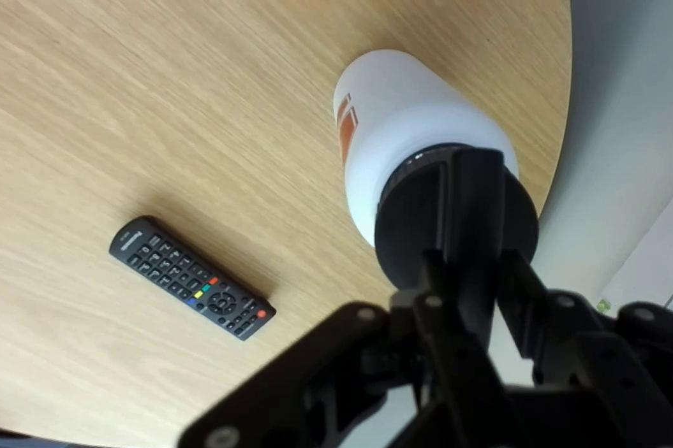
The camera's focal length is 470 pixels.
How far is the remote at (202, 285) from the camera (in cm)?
42.9
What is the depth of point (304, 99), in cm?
39.8
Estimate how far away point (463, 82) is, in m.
0.411
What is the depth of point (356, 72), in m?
0.350
